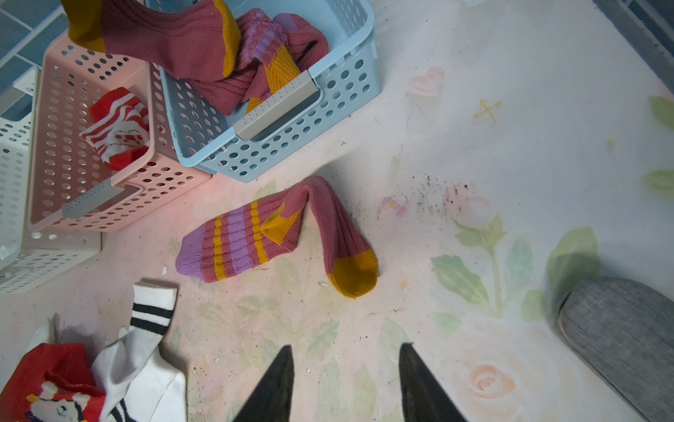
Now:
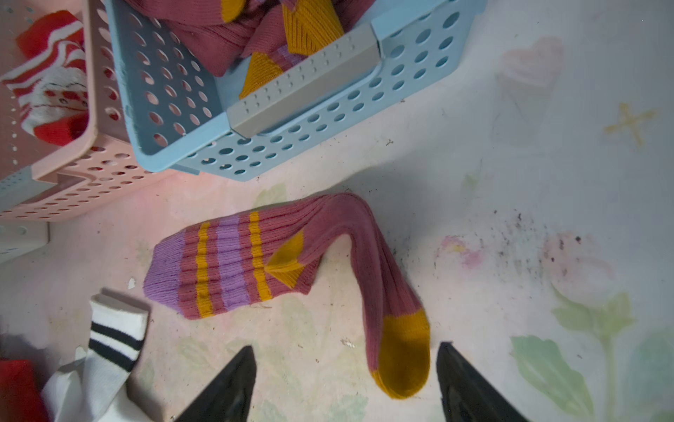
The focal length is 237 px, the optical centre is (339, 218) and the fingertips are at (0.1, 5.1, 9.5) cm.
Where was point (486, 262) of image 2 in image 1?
[410, 211]
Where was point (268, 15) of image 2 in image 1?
[258, 73]
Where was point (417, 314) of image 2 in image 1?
[367, 252]
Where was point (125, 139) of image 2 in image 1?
[170, 154]
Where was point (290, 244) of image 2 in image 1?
[277, 211]
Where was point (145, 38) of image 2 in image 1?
[182, 95]
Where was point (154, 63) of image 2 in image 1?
[188, 109]
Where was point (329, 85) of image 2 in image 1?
[290, 105]
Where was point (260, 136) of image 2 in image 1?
[255, 143]
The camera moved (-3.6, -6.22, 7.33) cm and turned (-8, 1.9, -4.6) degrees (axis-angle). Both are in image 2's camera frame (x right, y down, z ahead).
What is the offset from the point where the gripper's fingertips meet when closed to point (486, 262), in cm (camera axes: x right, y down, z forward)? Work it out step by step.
Same point in image 1: (410, 211)
Lens distortion: small
With the camera's turn undone = (410, 211) rotated by (8, -1.9, 4.6) degrees = (404, 183)
Parallax in x = 404 − 486 = -82 px
Pixels from centre = 404 − 339 = 65 px
Depth = (focal length × move right − pixels from centre × move ahead) ÷ parallax = (237 × (-3.6) − 65 × 7.33) ÷ (-82) = (-853.2 − 476.45) ÷ (-82) = -1329.65 ÷ (-82) = 16.2 cm
Right of the camera ≈ 10.1 cm
Down from the camera ≈ 2.8 cm
Offset = (right, down, depth) − fingertips = (10.1, 2.8, 16.2) − (0.1, 5.1, 9.5) = (10.0, -2.3, 6.7) cm
Between the fingers? no
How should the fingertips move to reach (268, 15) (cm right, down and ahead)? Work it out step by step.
Same point in image 1: (258, 73)
Lens distortion: small, but non-square pixels can throw off triangulation
Estimated depth ≈ 18.8 cm
Right of the camera ≈ -5.7 cm
Down from the camera ≈ -15.1 cm
Offset = (right, down, depth) − fingertips = (-5.7, -15.1, 18.8) − (0.1, 5.1, 9.5) = (-5.8, -20.2, 9.3) cm
Between the fingers? no
